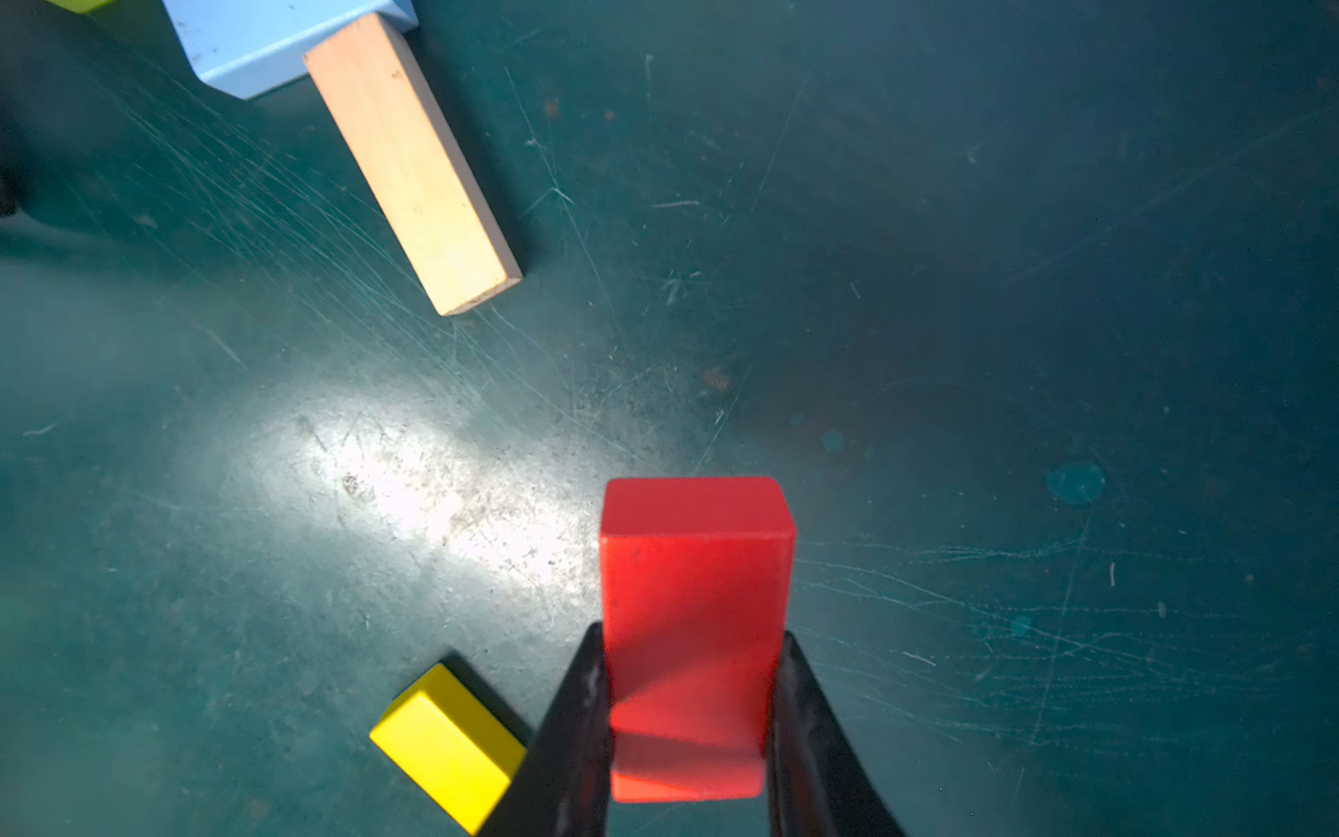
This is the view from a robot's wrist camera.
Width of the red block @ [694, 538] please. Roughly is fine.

About 3 cm, judging by the image.

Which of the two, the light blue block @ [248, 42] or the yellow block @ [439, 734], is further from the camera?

The yellow block, I'd say.

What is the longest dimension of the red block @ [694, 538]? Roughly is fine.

About 6 cm.

